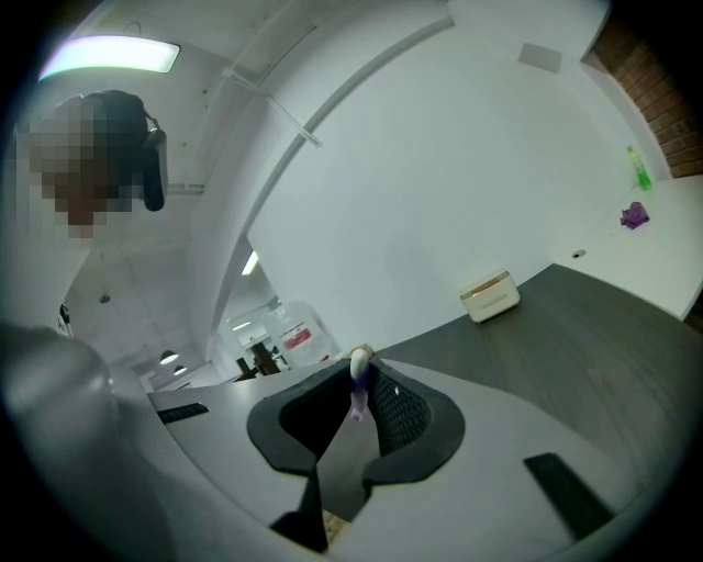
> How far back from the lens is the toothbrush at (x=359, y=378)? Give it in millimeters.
Roughly 92 mm from the viewpoint.
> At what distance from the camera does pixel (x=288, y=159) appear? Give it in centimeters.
95.1 cm.
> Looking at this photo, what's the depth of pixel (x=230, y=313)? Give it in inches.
It's 146.3 in away.
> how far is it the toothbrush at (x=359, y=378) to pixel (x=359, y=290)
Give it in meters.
~0.827 m
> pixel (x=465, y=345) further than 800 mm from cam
No
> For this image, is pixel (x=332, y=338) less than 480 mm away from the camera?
No
